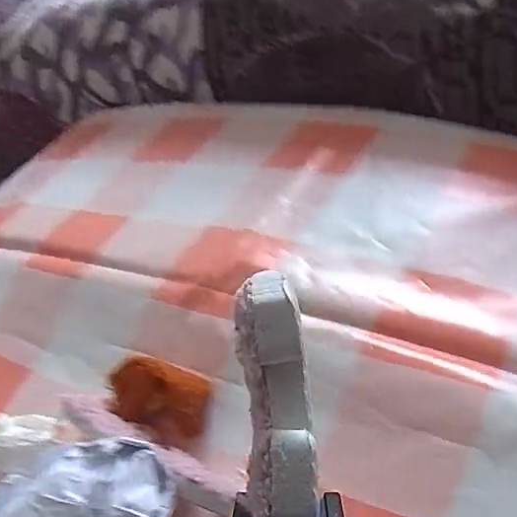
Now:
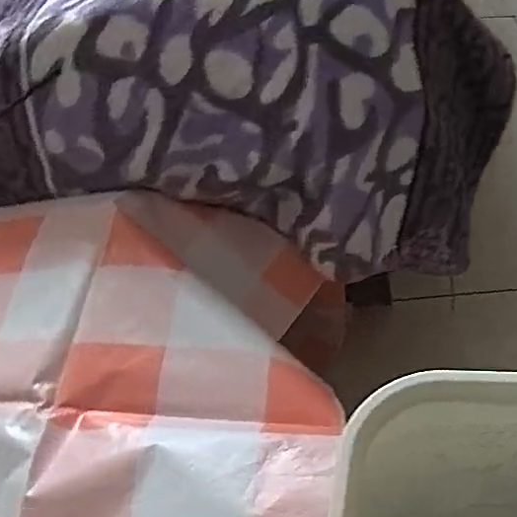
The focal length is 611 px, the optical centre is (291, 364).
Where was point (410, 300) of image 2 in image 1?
out of view
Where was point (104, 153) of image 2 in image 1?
out of view
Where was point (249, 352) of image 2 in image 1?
out of view
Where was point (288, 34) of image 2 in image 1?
out of view
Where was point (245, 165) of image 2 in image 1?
out of view
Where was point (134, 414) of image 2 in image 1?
out of view
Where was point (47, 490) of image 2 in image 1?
out of view
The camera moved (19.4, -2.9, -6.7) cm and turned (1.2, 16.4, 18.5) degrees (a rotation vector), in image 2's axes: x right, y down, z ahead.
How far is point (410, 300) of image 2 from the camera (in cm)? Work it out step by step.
Match in image 1: out of view, so can't triangulate
Estimated depth ≈ 61.2 cm
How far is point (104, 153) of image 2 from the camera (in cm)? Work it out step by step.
Match in image 1: out of view, so can't triangulate
Estimated depth ≈ 40.4 cm
